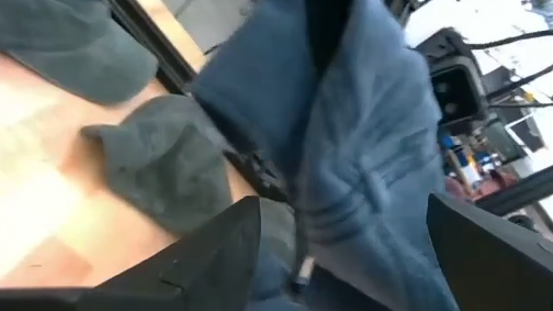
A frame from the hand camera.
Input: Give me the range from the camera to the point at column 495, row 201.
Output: I'd estimate 557 millimeters.
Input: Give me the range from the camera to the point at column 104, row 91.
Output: I'd estimate 442 millimeters.
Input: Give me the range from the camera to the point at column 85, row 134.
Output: I'd estimate 403 millimeters.
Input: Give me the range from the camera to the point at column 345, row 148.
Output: I'd estimate 112 millimeters.
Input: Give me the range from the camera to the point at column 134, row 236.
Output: I'd estimate 391 millimeters.
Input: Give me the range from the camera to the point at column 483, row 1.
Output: I'd estimate 4121 millimeters.
